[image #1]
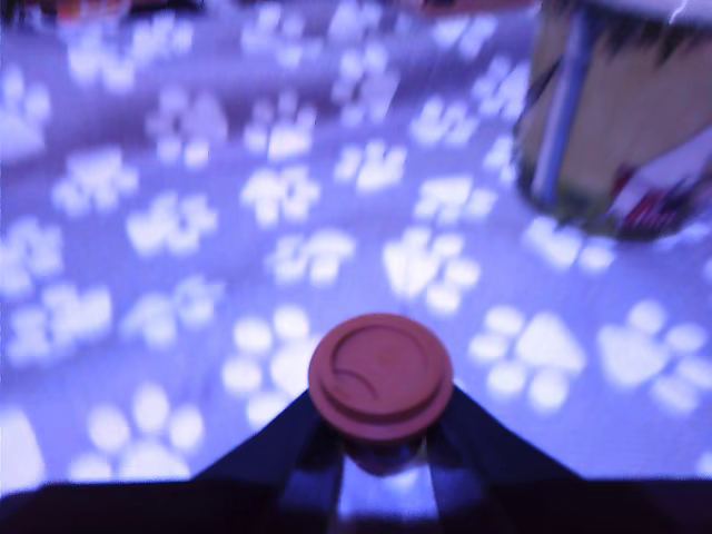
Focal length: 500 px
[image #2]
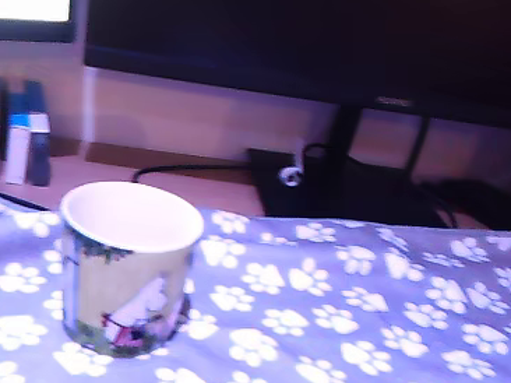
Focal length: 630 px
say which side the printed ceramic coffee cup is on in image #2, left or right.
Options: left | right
left
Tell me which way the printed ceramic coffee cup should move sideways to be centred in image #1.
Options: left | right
left
